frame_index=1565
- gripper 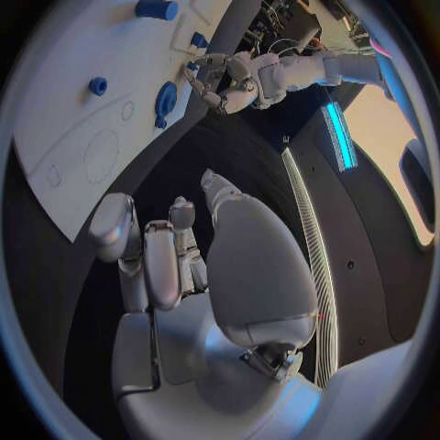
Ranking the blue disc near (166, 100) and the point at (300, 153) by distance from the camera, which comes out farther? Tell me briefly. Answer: The point at (300, 153), it's more distant.
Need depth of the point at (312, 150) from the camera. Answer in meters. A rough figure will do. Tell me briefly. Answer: Depth: 1.8 metres.
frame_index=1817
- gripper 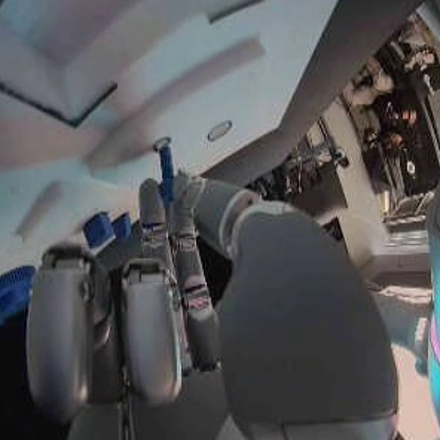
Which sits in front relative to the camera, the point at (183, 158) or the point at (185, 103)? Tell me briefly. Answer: The point at (185, 103) is in front.
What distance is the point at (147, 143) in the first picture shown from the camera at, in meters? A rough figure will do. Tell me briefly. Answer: It's about 0.2 metres away.
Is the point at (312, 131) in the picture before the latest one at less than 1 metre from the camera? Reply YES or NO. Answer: NO
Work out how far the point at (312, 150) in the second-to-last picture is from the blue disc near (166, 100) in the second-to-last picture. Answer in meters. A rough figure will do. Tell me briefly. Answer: About 2.7 metres apart.
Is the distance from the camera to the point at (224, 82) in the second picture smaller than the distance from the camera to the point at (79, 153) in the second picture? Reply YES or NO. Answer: NO
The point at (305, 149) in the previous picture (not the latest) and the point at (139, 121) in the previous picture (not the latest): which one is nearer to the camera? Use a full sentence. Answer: Pretty sure it's the point at (139, 121) in the previous picture (not the latest).
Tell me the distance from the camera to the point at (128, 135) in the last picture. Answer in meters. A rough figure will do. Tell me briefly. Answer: I'd estimate 0.1 metres.
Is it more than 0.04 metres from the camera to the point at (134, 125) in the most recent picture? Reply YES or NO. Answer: YES
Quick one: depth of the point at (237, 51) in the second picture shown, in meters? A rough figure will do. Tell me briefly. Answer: Roughly 0.1 metres from the viewpoint.
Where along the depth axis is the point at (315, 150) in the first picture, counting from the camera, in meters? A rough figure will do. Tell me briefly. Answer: That's 1.8 metres.
